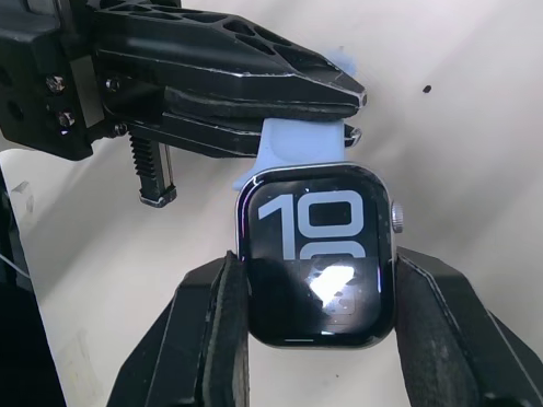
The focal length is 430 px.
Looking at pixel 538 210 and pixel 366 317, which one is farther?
pixel 538 210

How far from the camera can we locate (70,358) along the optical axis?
236 millimetres

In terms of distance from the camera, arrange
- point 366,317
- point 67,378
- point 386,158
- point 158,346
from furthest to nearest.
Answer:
point 67,378, point 386,158, point 366,317, point 158,346

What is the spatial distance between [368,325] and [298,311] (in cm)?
1.5

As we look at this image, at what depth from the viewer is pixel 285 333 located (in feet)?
0.303

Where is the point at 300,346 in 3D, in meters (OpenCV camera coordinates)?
(0.006, 0.031, 0.093)

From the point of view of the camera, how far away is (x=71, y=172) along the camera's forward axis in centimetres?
28.4

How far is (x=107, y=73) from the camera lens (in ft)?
0.395

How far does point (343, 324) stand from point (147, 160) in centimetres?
8.9

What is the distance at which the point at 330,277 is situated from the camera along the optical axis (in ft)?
0.298

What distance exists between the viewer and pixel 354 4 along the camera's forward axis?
0.201m

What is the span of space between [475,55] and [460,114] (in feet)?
0.079

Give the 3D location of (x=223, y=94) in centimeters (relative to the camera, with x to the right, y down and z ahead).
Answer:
(-1.2, -2.7, 10.7)

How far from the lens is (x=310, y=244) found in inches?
3.65

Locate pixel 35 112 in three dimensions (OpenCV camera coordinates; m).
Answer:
(-0.063, -0.024, 0.114)

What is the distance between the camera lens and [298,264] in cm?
9.3

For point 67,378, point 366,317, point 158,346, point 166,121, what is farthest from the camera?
point 67,378

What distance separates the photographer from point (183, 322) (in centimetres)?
6.7

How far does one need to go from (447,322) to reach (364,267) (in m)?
0.026

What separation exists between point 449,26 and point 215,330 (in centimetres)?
16.0

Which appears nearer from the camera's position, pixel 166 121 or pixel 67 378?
pixel 166 121

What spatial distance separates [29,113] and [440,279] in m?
0.109

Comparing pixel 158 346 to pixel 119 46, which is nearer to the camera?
pixel 158 346
